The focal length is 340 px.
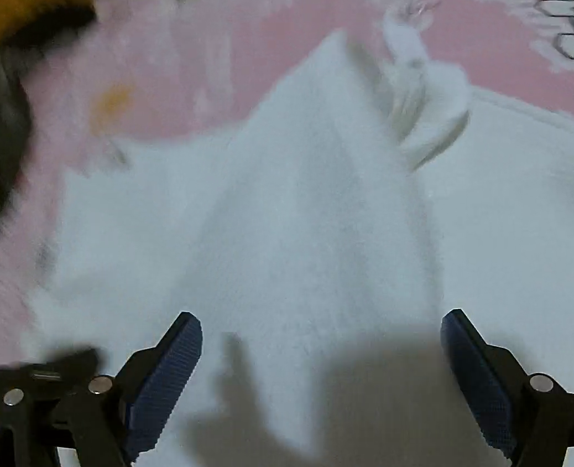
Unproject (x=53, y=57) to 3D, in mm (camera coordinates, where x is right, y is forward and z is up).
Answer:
(-791, 817, 564)

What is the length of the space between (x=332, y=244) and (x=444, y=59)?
0.655 feet

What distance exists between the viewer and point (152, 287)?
0.291 metres

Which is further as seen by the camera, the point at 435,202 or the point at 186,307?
the point at 186,307

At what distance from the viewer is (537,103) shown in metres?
0.199

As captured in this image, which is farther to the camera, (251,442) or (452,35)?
(452,35)

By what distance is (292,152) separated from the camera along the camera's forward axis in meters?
0.270

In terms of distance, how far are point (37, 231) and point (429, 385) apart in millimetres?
622

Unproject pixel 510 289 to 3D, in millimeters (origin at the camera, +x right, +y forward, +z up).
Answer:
(130, 167, -34)

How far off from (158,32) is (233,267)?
22.40 inches

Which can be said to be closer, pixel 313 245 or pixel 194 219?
pixel 313 245

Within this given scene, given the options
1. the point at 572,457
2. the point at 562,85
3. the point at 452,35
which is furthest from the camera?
the point at 452,35

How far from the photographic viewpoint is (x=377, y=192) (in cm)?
22.4

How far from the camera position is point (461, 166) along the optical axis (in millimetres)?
207

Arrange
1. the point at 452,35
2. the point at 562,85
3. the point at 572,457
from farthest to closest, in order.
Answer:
1. the point at 452,35
2. the point at 562,85
3. the point at 572,457

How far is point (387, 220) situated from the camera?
0.708ft

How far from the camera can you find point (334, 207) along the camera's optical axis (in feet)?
0.775

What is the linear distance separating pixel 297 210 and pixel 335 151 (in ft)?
0.173

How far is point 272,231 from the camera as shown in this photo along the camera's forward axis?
25.5 centimetres

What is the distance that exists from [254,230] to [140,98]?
14.20 inches

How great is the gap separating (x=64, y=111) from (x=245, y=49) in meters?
0.534

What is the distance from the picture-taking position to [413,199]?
0.698 feet

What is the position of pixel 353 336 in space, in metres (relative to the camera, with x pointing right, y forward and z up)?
(0.040, 0.200, -0.063)
